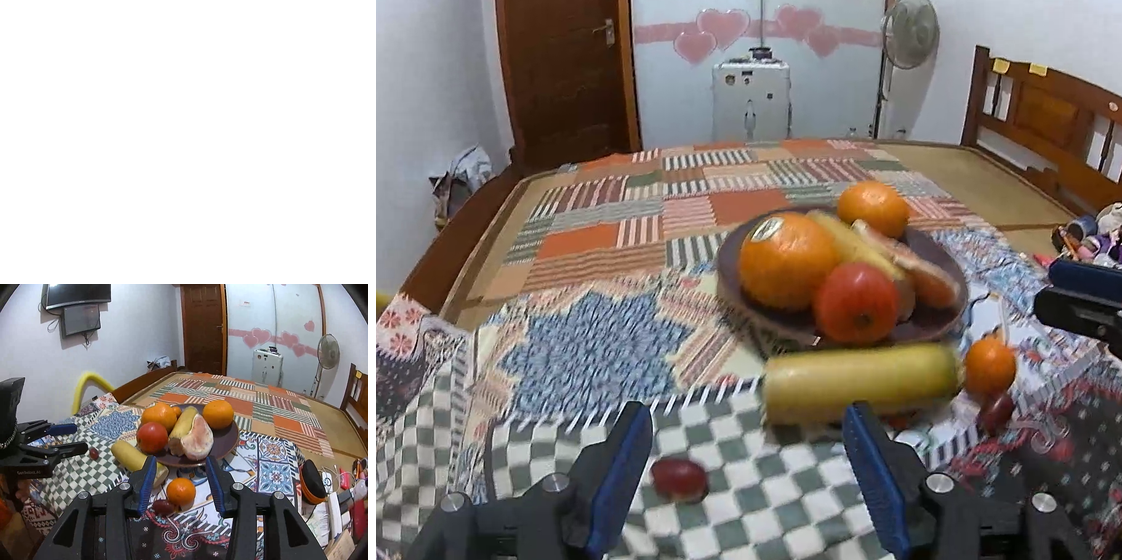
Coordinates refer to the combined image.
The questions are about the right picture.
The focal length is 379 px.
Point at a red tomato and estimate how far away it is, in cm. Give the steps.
Position in the image: (856, 303)
Endpoints: (853, 344), (859, 262)
Size in the image = √((859 - 853)² + (344 - 262)²) = 82 px
Real size ≈ 4.5 cm
Depth = focal length · real size / size in the image = 379 · 4.5 / 82 = 20.8 cm
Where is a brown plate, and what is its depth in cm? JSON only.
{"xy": [930, 325], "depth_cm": 23.1}
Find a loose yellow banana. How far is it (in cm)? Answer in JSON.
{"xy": [859, 381], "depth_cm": 18.2}
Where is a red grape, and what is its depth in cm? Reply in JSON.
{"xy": [998, 411], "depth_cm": 17.7}
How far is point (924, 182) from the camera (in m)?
1.01
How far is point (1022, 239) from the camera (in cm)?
77.9
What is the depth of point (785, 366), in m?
0.19
